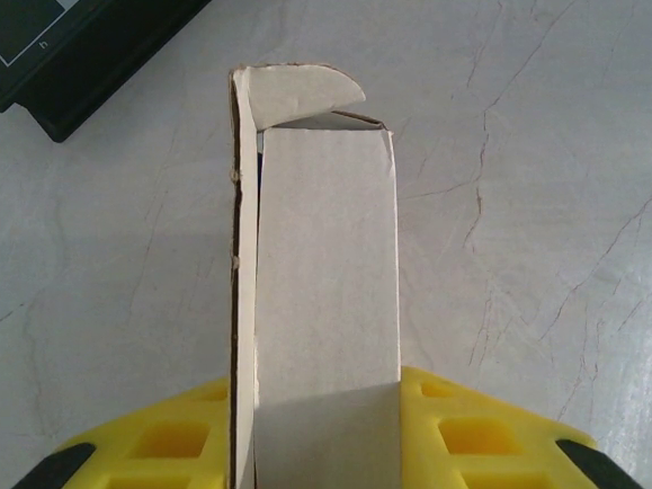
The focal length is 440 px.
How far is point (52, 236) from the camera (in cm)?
24.2
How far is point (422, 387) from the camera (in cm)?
8.2
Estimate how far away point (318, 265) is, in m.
0.082
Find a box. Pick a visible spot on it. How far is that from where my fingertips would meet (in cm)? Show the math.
Where the fingertips would meet: at (322, 396), depth ≈ 9.3 cm
Box: at (316, 346), depth ≈ 8.0 cm
Forward = object depth - fingertip depth = 8.0 - 9.3 = -1.3 cm
Right of the fingertips ≈ -0.1 cm
Down from the fingertips ≈ -1.4 cm
Total distance = √(forward² + right² + down²) = √((-1.3)² + (-0.1)² + (-1.4)²) = 1.9 cm
